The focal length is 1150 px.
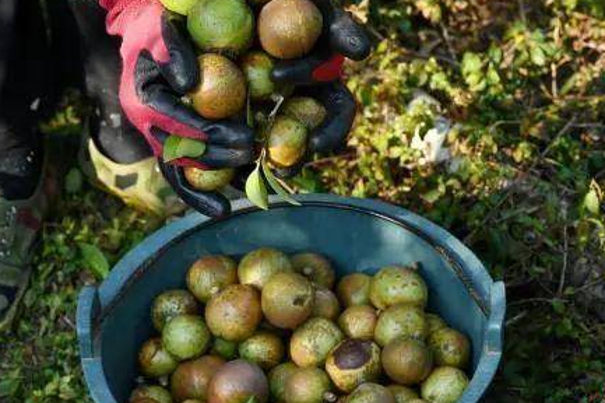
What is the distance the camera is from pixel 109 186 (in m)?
3.55

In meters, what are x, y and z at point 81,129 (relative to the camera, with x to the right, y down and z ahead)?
(-0.74, -0.24, 3.83)

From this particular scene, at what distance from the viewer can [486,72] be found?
3.76 metres

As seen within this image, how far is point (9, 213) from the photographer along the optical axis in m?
3.46

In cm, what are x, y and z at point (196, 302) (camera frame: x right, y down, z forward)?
(-27, 25, 289)

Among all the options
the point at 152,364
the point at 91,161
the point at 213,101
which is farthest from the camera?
the point at 91,161

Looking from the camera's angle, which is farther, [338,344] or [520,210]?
[520,210]

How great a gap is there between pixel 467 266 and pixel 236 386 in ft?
1.97

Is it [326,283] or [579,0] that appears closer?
[326,283]

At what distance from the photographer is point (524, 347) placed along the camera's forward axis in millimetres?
3097

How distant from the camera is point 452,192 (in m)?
3.44

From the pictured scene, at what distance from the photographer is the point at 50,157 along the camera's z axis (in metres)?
3.73

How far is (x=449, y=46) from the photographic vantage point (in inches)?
155

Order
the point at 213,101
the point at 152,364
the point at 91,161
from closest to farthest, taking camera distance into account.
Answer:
the point at 213,101
the point at 152,364
the point at 91,161

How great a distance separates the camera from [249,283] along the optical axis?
9.38ft

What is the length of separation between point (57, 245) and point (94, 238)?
0.11 metres

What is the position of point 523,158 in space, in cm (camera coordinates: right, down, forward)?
(66, -13, 348)

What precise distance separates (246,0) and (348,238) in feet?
2.38

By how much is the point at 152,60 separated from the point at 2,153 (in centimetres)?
111

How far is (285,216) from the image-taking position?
293 centimetres

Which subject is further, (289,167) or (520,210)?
(520,210)

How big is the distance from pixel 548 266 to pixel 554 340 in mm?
202

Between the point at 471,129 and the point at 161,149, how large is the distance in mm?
1297
